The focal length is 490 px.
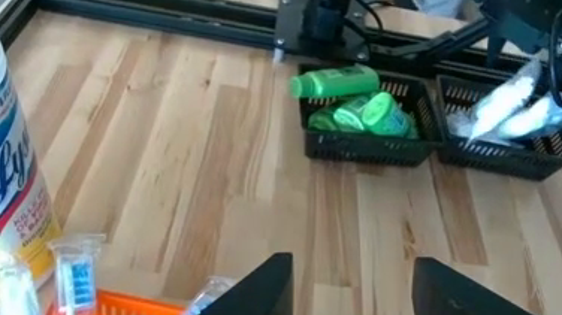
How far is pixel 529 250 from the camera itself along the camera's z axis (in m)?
0.48

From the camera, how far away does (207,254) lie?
42.9 centimetres

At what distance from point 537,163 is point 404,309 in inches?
9.88

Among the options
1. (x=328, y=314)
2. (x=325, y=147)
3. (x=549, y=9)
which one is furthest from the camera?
(x=325, y=147)

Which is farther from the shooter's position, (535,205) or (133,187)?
(535,205)

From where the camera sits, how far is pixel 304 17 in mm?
649

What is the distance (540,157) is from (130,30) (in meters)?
0.52

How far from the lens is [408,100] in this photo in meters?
0.58

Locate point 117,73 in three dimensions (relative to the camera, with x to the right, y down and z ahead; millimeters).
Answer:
(-188, -95, 582)

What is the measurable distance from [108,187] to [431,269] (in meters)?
0.42

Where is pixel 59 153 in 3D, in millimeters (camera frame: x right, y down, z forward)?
(-215, -3, 486)

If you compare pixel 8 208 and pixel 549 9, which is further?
pixel 549 9

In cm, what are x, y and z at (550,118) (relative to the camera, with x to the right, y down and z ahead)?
(30.1, -4.3, 52.4)

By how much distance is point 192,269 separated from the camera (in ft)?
1.36

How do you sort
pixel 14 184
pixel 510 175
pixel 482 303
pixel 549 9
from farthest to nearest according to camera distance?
pixel 510 175
pixel 549 9
pixel 14 184
pixel 482 303

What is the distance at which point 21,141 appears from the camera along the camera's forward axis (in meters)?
0.31

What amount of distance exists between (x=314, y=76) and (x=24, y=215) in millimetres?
296

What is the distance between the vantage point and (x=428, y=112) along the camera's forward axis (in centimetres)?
54.5

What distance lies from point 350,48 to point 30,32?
0.39m

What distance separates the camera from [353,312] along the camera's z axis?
16.00 inches

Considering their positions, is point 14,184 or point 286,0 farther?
point 286,0

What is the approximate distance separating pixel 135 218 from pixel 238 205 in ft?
0.31

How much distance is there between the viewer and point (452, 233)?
1.593 feet
